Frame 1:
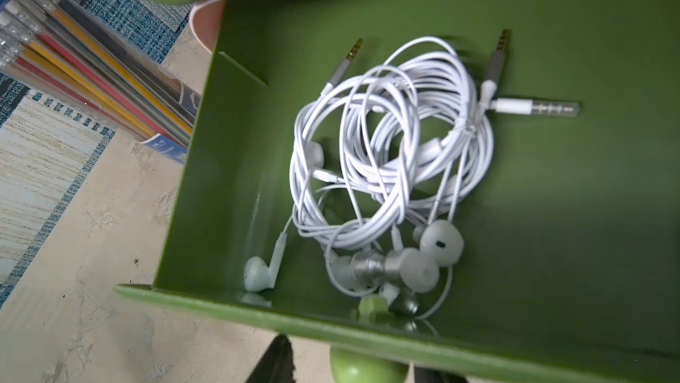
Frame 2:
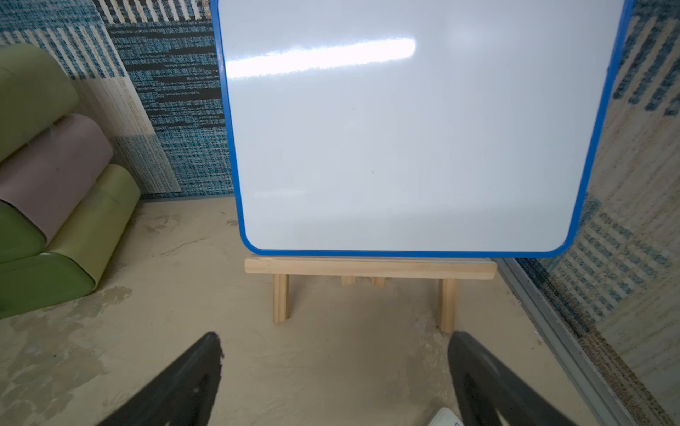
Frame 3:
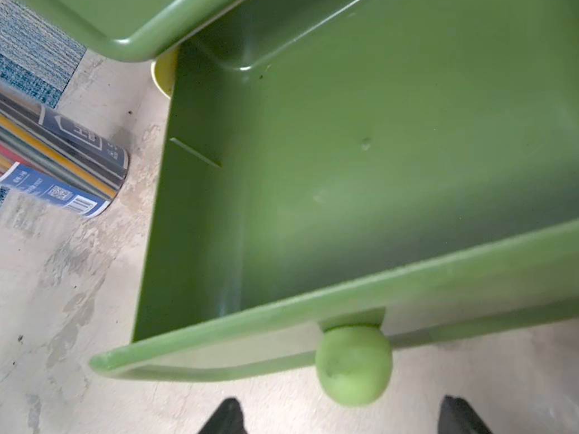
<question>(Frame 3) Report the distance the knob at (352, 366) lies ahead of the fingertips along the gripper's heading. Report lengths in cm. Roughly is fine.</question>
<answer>2 centimetres</answer>
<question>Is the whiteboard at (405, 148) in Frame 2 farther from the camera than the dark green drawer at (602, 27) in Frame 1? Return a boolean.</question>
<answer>True</answer>
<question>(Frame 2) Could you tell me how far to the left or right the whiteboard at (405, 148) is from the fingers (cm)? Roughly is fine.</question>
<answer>Right 6 centimetres</answer>
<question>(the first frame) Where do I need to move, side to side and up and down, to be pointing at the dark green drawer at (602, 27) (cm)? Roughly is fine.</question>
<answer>Right 9 centimetres, up 8 centimetres</answer>
